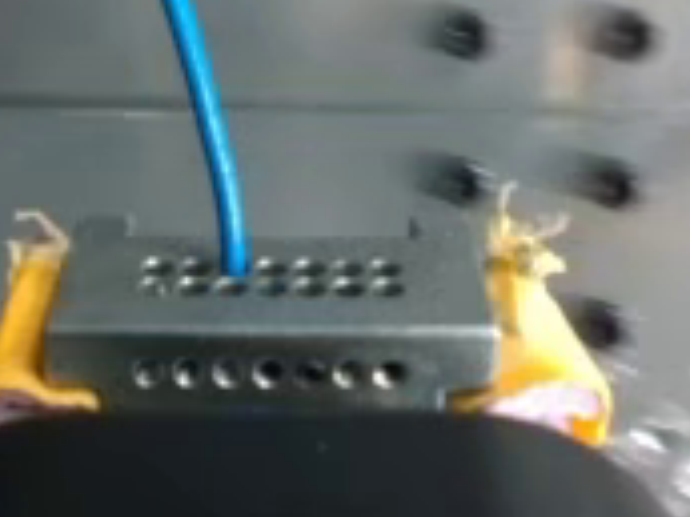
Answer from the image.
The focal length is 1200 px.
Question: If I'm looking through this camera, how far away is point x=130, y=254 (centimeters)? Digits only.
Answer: 12.2

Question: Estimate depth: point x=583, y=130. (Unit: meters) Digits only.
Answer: 0.244

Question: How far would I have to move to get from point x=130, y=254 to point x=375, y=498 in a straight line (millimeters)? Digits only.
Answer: 53

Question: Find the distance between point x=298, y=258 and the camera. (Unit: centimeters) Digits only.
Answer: 12.0

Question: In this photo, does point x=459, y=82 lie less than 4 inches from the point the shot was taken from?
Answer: nope

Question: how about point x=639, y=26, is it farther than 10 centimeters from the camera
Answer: yep

